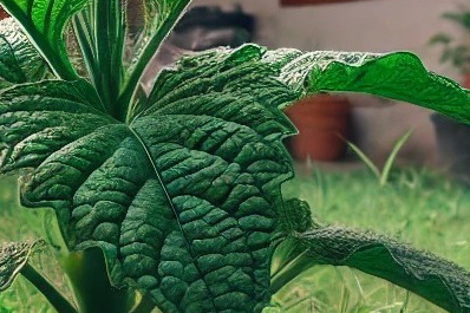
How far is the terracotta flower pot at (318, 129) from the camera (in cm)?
454.3
